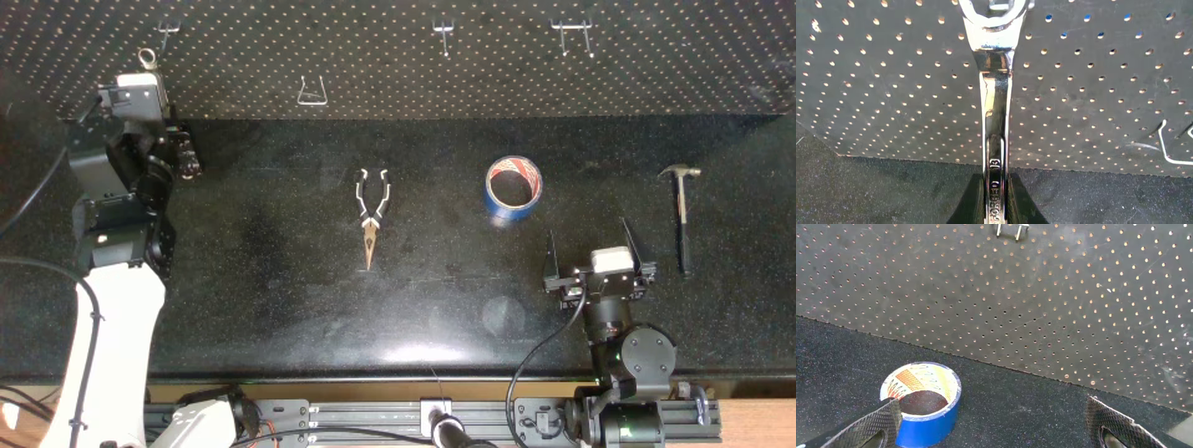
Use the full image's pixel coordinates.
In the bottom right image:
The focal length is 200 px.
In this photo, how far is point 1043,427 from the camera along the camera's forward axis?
0.286m

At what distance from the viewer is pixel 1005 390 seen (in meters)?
0.330

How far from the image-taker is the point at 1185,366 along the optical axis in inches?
13.98

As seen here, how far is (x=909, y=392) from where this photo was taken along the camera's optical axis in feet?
0.888

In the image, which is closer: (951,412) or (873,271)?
(951,412)

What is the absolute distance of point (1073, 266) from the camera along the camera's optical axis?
304mm

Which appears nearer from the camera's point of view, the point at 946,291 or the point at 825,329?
the point at 946,291

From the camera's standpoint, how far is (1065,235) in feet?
0.948

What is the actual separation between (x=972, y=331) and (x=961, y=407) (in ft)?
0.436

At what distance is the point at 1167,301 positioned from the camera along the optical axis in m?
0.314

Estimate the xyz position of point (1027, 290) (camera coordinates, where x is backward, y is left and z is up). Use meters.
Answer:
(-0.324, -0.056, 0.076)

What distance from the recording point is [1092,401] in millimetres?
92

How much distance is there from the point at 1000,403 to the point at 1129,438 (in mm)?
249

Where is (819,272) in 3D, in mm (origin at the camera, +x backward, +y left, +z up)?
(-341, 293, 111)

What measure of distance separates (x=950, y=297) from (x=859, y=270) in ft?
0.512

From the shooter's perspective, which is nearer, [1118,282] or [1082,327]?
[1118,282]

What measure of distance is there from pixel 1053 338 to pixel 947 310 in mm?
189

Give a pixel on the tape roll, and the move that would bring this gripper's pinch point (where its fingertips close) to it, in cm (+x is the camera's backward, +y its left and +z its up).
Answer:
[920, 401], offset (-17.7, 10.0, -5.6)
